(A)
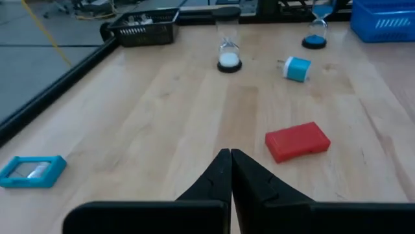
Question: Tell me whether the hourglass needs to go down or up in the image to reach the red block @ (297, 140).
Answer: Down.

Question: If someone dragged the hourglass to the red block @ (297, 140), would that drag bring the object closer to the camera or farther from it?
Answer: Closer.

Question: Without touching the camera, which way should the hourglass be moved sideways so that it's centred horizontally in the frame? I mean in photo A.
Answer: Left.

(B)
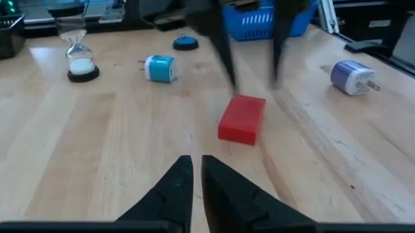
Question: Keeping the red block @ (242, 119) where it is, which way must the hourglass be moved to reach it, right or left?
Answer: Right.

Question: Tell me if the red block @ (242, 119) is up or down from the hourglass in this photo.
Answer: Down.

